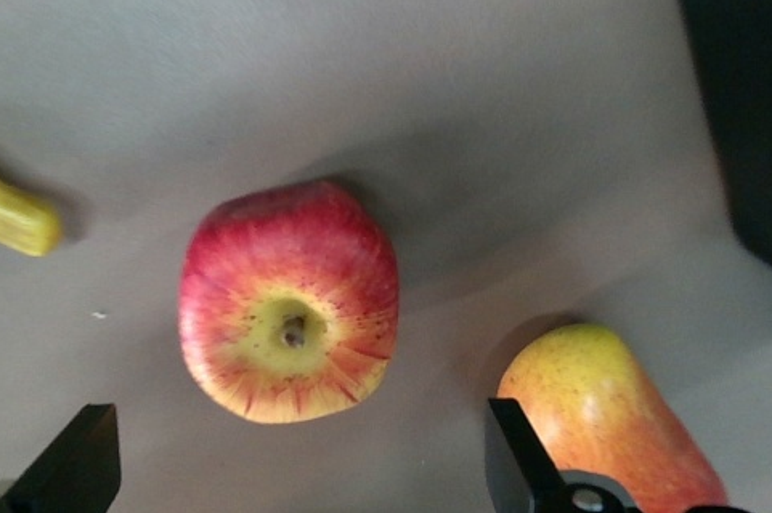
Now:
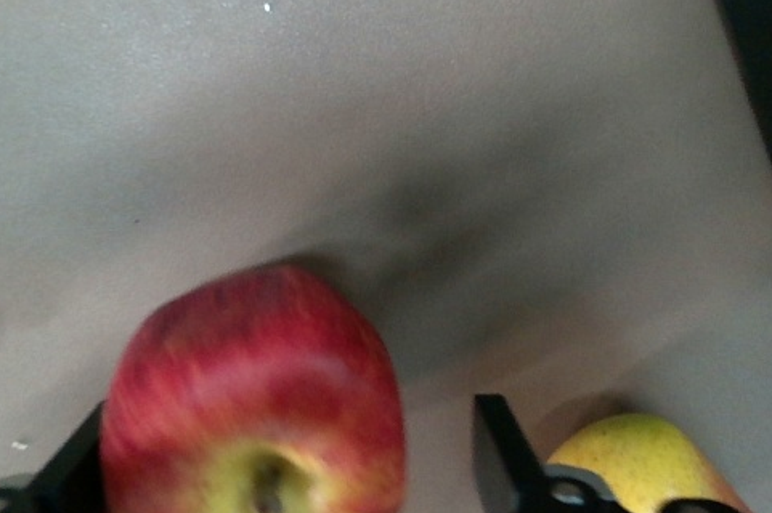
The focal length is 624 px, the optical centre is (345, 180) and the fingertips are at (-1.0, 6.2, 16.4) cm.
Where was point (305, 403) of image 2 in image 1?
[328, 266]
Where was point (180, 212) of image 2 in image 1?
[245, 137]
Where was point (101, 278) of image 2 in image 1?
[178, 186]
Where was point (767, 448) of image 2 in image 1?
[689, 363]
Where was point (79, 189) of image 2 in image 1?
[167, 113]
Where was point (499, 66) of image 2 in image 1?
[506, 44]
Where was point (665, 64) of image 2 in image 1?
[636, 54]
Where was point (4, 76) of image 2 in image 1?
[116, 17]
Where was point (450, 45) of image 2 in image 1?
[469, 24]
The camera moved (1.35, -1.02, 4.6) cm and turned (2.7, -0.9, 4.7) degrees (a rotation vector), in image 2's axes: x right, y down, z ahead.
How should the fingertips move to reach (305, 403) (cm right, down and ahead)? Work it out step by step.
Same point in image 1: (328, 266)
Lens distortion: small
Corrected for the turn = (328, 266) rotated by (-2.7, 0.9, -4.7) degrees = (346, 297)
Disparity in y = 297 - 403 = -106 px
Pixels from centre = 297 - 180 = 117 px
Depth = (focal length * move down - pixels from centre * move ahead) / disparity = (624 * (-1.02) - 117 * 4.6) / (-106) = (-636.48 - 538.2) / (-106) = -1174.68 / (-106) = 11.1 cm
Right of the camera = (x - centre x) * depth / focal length = (305 - 345) * 11.1 / 624 = -0.7 cm
Down from the camera = (y - centre y) * depth / focal length = (403 - 180) * 11.1 / 624 = 4.0 cm
From the fingertips = (right, down, depth) - fingertips = (-0.7, 4.0, 11.1) - (-1.0, 6.2, 16.4) = (0.3, -2.2, -5.3) cm
Between the fingers? no
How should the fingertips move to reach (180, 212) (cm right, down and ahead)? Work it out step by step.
Same point in image 1: (245, 137)
Lens distortion: small
Corrected for the turn = (245, 137) rotated by (-2.7, 0.9, -4.7) degrees = (253, 174)
Disparity in x = 253 - 180 = 73 px
Pixels from centre = 253 - 345 = -92 px
Depth = (focal length * move right - pixels from centre * move ahead) / disparity = (624 * 1.35 - (-92) * 4.6) / 73 = (842.4 - (-423.2)) / 73 = 1265.6 / 73 = 17.3 cm
Right of the camera = (x - centre x) * depth / focal length = (180 - 345) * 17.3 / 624 = -4.6 cm
Down from the camera = (y - centre y) * depth / focal length = (212 - 180) * 17.3 / 624 = 0.9 cm
From the fingertips = (right, down, depth) - fingertips = (-4.6, 0.9, 17.3) - (-1.0, 6.2, 16.4) = (-3.6, -5.3, 0.9) cm
Between the fingers? no
